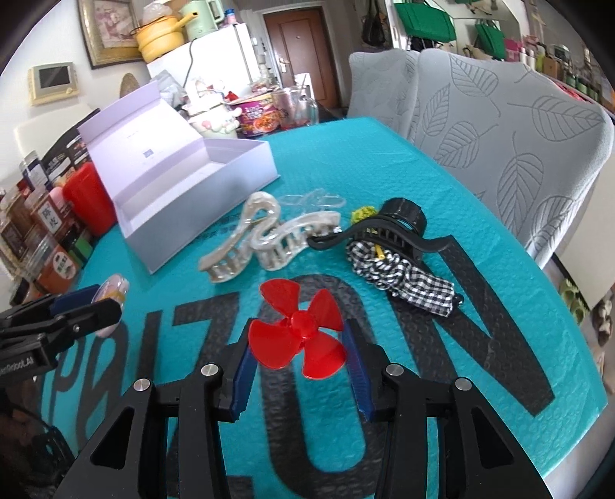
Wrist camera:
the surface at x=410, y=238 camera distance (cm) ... 15
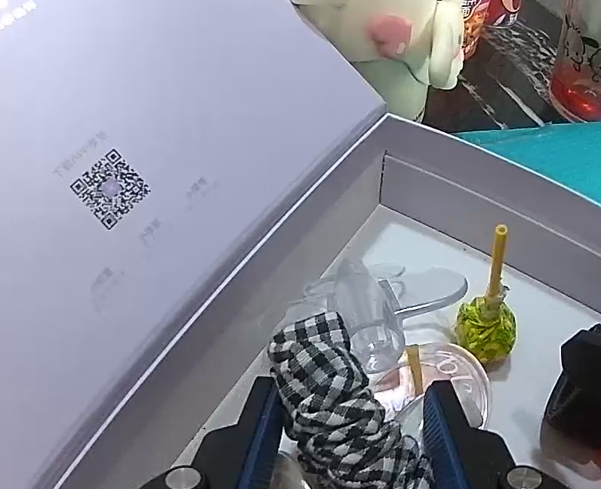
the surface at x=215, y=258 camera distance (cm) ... 14
